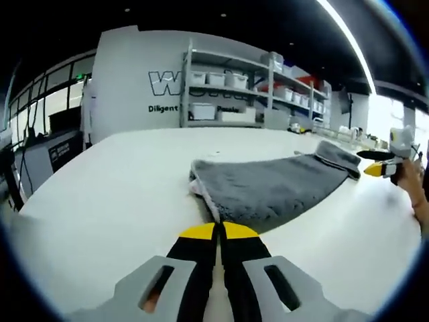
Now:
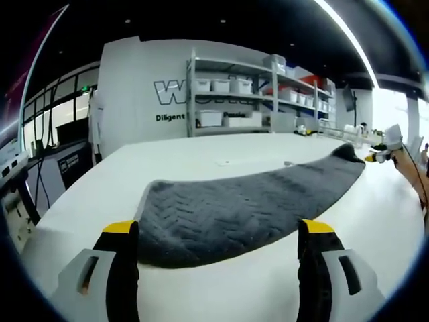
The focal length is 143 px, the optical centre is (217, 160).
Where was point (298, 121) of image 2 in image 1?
[292, 119]
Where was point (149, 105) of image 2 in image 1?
[143, 95]
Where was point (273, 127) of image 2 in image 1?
[266, 124]
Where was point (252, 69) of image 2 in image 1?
[249, 65]
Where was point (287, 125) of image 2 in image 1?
[281, 122]
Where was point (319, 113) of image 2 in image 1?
[313, 113]
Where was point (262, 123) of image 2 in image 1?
[255, 119]
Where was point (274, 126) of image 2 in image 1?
[267, 123]
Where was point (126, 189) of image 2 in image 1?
[110, 176]
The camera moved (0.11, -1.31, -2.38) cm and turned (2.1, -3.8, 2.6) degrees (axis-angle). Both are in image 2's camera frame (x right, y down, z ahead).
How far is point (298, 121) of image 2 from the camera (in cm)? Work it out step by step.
In image 1: (292, 119)
Lens distortion: too large to triangulate
Estimated depth ≈ 284.0 cm
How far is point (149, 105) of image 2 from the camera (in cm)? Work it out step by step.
In image 1: (143, 95)
Lens distortion: too large to triangulate
Estimated depth ≈ 217.3 cm
